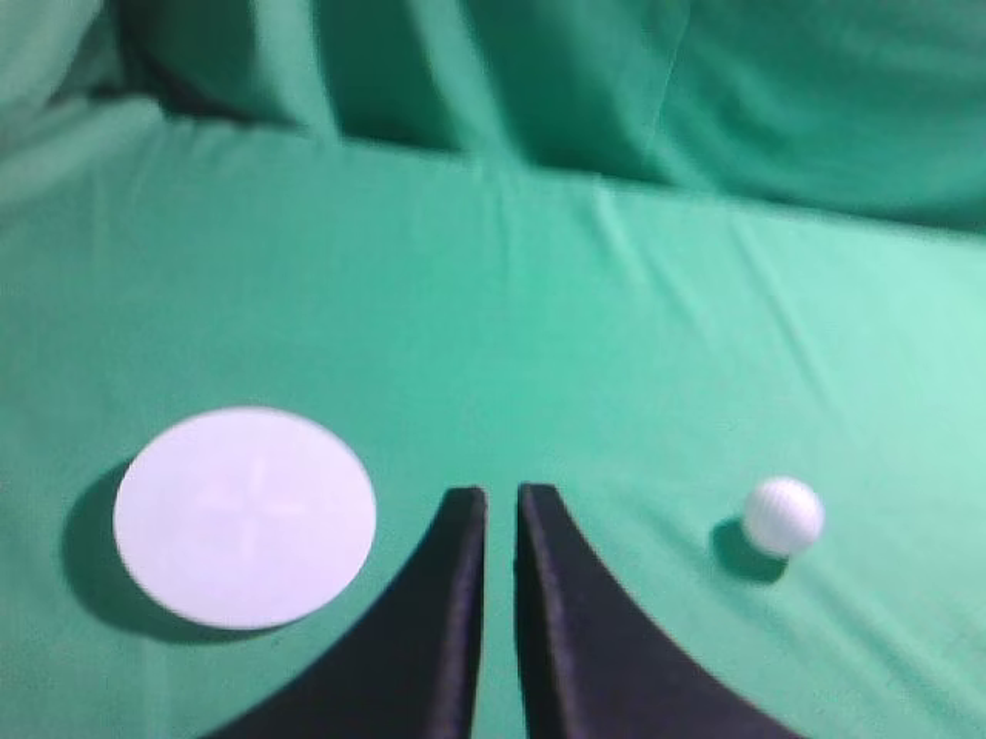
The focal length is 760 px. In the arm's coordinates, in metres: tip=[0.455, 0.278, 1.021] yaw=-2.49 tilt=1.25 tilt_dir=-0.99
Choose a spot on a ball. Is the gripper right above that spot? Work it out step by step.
Ball: pixel (786, 511)
Going straight down, the gripper lands: below the picture
Gap right in the picture ≈ 0.190 m
Gap up in the picture ≈ 0.176 m
Picture right, in the arm's axes = (cos(yaw), sin(yaw)) = (cos(-2.49), sin(-2.49)) = (-0.795, -0.606)
Picture up, in the arm's axes = (-sin(yaw), cos(yaw)) = (0.606, -0.795)
Move = gap right × picture right + gap up × picture up = 0.190 × (-0.795, -0.606) + 0.176 × (0.606, -0.795) = (-0.044, -0.255) m
Target = tip + move = (0.455, 0.278) + (-0.044, -0.255) = (0.411, 0.023) m
Distance to move = √((-0.044)² + (-0.255)²) = 0.259 m
Lined up (within 0.02 m)? 0.259 ≥ 0.02, so no
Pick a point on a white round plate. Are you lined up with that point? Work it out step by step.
White round plate: pixel (244, 514)
Going straight down, the gripper lands: below the picture
Gap right in the picture ≈ -0.080 m
Gap up in the picture ≈ 0.153 m
Picture right, in the arm's axes = (cos(yaw), sin(yaw)) = (cos(-2.49), sin(-2.49)) = (-0.795, -0.606)
Picture up, in the arm's axes = (-sin(yaw), cos(yaw)) = (0.606, -0.795)
Move = gap right × picture right + gap up × picture up = -0.080 × (-0.795, -0.606) + 0.153 × (0.606, -0.795) = (0.156, -0.073) m
Target = tip + move = (0.455, 0.278) + (0.156, -0.073) = (0.611, 0.205) m
Distance to move = √(0.156² + (-0.073)²) = 0.172 m
Lined up (within 0.02 m)? 0.172 ≥ 0.02, so no
